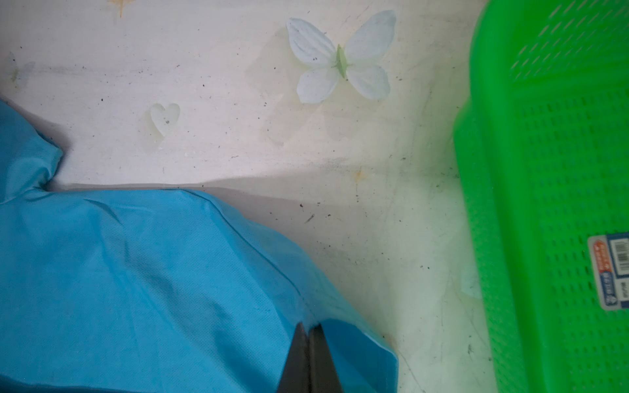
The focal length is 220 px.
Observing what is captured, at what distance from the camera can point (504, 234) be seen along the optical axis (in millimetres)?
106

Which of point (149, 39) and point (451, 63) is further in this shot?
point (149, 39)

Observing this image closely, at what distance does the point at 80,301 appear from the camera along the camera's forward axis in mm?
228

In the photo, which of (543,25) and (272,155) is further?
(272,155)

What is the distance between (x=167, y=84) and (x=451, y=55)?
28.4cm

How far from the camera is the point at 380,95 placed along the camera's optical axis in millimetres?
209

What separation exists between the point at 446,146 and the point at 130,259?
31.9 cm

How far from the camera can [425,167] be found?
20.1cm

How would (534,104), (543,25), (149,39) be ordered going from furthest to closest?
(149,39), (534,104), (543,25)

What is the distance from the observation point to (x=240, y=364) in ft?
0.65

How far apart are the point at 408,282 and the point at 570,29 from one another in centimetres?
19.7

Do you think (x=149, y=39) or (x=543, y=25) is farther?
(x=149, y=39)

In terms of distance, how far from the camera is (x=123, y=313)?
0.22 m

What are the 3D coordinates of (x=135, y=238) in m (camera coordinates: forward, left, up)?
(0.222, 0.175, -0.031)

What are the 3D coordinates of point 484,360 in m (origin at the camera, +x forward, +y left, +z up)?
(0.187, -0.150, -0.123)

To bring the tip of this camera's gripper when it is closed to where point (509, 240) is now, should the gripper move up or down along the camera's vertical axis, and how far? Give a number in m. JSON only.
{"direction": "up", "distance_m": 0.035}

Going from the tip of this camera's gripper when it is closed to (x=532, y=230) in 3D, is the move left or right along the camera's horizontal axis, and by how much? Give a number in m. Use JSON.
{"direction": "right", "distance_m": 0.102}

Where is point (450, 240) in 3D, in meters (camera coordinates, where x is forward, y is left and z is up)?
(0.195, -0.126, -0.029)

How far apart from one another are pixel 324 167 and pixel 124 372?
274 millimetres

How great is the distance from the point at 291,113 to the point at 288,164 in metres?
0.05

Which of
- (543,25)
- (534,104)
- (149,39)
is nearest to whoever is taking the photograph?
(543,25)

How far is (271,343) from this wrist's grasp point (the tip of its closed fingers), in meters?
0.13

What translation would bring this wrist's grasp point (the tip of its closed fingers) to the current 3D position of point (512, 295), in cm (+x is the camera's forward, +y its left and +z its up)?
(1.1, -9.8, 1.0)

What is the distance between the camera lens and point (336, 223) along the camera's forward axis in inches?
8.18

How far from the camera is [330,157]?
212mm

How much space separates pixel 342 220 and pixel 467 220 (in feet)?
0.36

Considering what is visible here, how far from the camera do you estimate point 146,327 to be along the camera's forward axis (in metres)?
0.22
